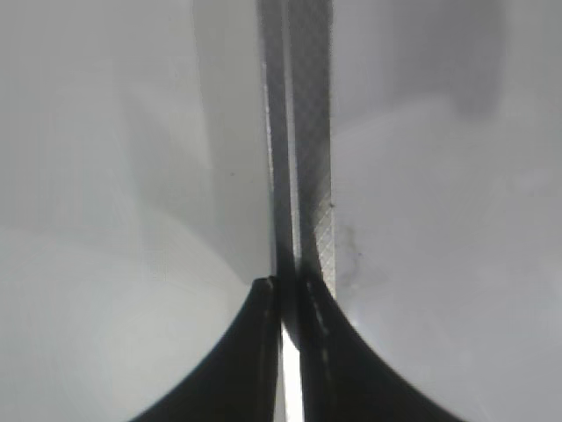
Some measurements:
1. aligned with the blackboard at (308, 176) within 2 cm? (Y/N)
N
